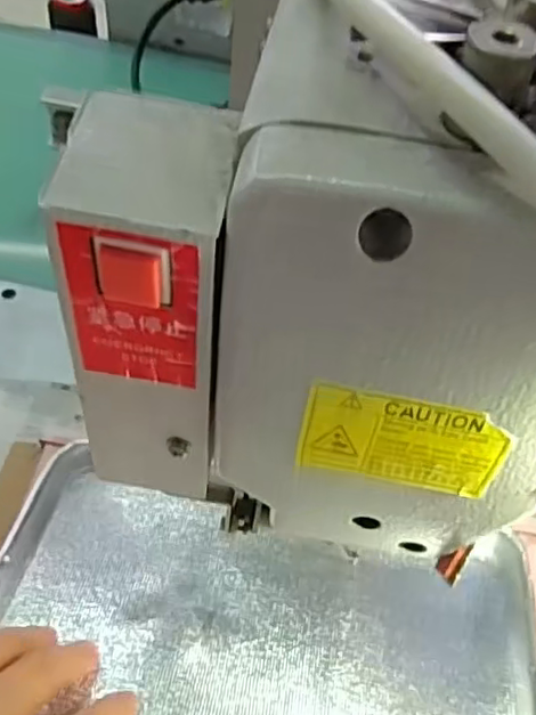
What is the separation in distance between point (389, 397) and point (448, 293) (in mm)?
35

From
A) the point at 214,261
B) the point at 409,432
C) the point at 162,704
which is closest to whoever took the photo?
the point at 214,261

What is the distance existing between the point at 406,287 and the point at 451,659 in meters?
0.232

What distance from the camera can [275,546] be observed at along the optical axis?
36.9 centimetres

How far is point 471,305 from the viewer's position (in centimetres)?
17.5

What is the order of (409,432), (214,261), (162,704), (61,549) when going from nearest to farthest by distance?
(214,261) < (409,432) < (162,704) < (61,549)

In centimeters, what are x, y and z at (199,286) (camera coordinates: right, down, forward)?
(-1.7, -1.7, 18.6)

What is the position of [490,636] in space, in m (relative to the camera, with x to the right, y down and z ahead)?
(0.114, 0.141, 0.335)

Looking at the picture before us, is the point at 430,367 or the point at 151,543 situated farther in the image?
the point at 151,543

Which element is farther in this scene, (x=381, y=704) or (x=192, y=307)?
(x=381, y=704)

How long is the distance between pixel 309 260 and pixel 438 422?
0.200ft

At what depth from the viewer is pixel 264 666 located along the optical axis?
1.032 feet

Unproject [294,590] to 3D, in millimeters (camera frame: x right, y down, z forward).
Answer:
(14, 121, 350)

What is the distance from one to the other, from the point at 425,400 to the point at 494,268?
0.135 feet

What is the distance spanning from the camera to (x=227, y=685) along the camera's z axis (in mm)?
305

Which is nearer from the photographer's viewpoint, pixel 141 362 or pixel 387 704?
pixel 141 362

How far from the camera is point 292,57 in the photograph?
200mm

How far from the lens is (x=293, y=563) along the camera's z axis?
0.362m

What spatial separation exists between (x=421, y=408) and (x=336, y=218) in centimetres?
6.0

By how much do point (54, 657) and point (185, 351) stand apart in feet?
0.491

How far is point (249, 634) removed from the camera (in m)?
0.327

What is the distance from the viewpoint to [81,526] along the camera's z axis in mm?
362

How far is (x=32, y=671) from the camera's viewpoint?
10.13 inches
